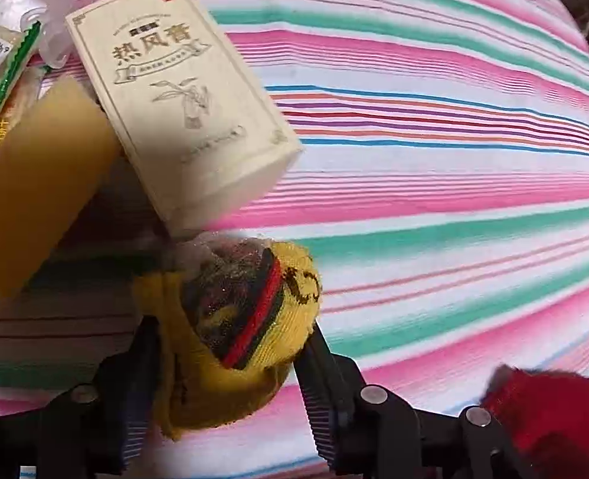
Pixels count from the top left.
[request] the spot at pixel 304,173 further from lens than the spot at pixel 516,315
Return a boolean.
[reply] false
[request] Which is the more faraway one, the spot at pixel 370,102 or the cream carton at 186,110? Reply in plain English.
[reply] The spot at pixel 370,102 is further away.
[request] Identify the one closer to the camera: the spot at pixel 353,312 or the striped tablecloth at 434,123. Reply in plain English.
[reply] The spot at pixel 353,312, it seems.
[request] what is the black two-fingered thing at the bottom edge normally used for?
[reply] It's a gripper, used for grasping and picking up objects.
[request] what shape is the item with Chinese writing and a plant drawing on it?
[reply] rectangular box shape
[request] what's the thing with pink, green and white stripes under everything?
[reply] a striped cloth
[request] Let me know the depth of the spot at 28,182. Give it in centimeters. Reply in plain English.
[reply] Close to 8.3 centimetres.
